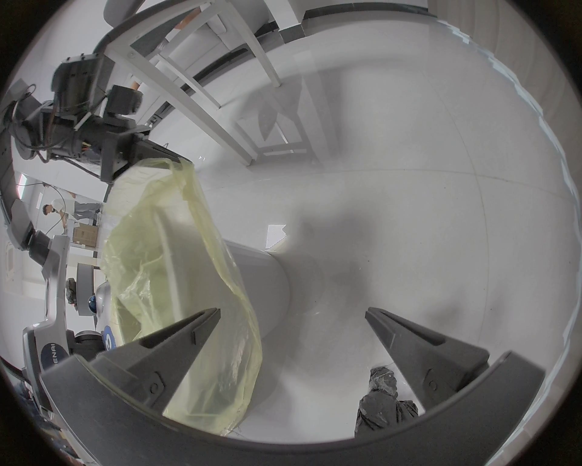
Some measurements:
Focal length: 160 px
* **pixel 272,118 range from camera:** 42.3 cm
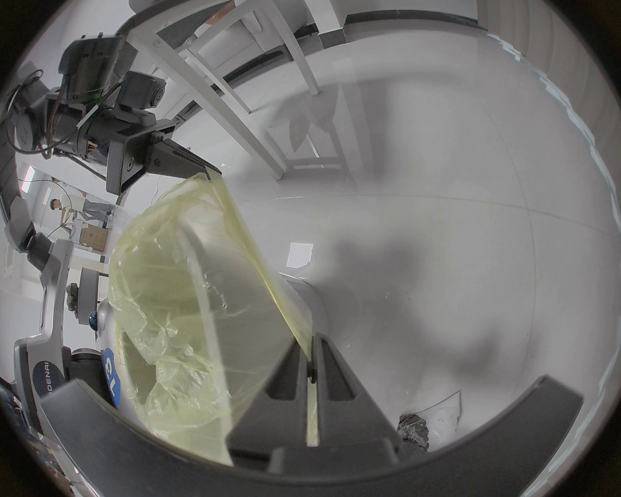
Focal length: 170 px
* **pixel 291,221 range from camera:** 35.8 cm
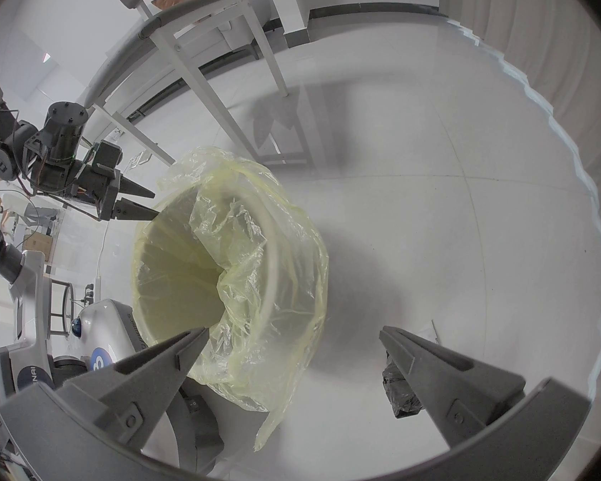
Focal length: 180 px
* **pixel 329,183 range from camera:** 44.4 cm
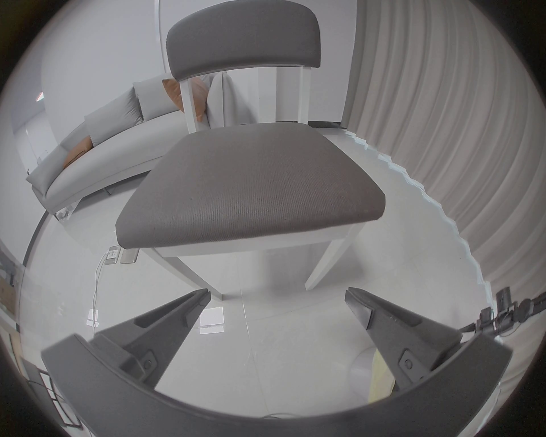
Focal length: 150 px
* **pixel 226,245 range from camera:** 19.9 cm
